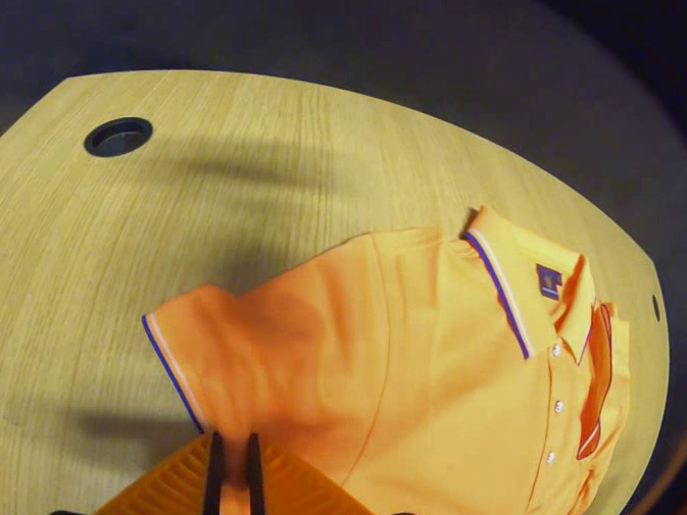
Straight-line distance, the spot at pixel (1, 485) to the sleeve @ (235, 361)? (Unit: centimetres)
~16.2cm

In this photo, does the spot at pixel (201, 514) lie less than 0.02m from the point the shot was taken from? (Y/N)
N

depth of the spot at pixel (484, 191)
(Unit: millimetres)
~271mm

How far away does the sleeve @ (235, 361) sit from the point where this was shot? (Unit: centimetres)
~13.4cm

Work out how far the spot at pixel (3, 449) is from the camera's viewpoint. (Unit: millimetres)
~65mm

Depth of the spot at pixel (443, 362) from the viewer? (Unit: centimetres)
~17.0cm

